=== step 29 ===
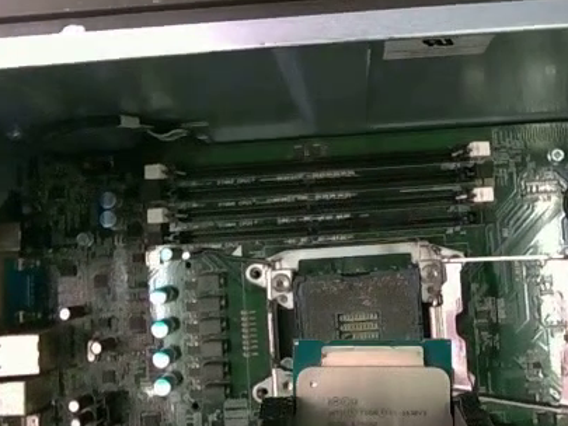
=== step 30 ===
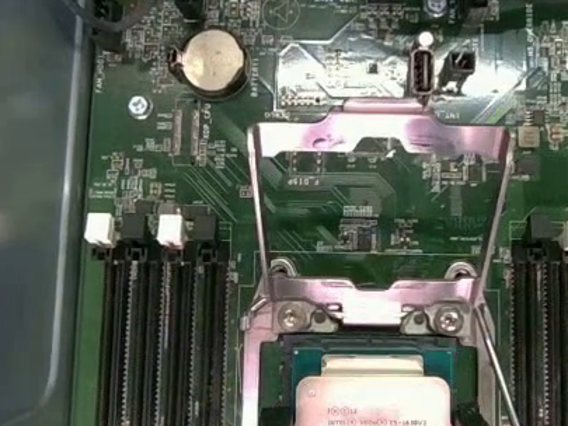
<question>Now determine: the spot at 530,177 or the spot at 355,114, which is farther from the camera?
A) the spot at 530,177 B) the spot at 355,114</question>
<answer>A) the spot at 530,177</answer>
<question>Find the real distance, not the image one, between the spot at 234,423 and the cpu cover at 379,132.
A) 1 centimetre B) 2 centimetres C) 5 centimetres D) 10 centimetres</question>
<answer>D) 10 centimetres</answer>
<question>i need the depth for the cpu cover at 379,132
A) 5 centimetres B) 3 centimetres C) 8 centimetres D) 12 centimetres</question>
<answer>D) 12 centimetres</answer>
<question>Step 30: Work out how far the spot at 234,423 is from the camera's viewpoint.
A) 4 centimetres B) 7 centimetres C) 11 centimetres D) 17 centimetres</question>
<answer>D) 17 centimetres</answer>
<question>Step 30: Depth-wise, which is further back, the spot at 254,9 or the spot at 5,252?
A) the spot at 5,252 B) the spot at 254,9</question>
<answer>B) the spot at 254,9</answer>
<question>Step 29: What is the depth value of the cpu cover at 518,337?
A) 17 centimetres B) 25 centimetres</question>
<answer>B) 25 centimetres</answer>
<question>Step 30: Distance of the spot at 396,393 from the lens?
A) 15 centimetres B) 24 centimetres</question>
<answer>A) 15 centimetres</answer>
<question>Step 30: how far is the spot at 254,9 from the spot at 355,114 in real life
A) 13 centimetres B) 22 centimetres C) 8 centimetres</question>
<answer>C) 8 centimetres</answer>
